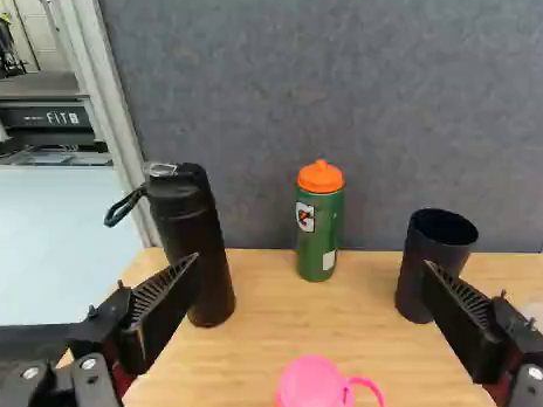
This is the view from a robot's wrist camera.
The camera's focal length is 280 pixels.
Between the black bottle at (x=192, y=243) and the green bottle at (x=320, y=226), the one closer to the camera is the black bottle.
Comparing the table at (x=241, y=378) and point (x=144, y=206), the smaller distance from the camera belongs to the table at (x=241, y=378).
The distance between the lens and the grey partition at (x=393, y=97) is 17 inches.
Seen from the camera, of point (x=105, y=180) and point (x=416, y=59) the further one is point (x=105, y=180).
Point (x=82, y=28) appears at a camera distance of 16 inches.
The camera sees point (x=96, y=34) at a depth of 17 inches.
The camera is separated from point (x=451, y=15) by 14 inches.
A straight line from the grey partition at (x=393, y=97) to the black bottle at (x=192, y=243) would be 15 inches long.
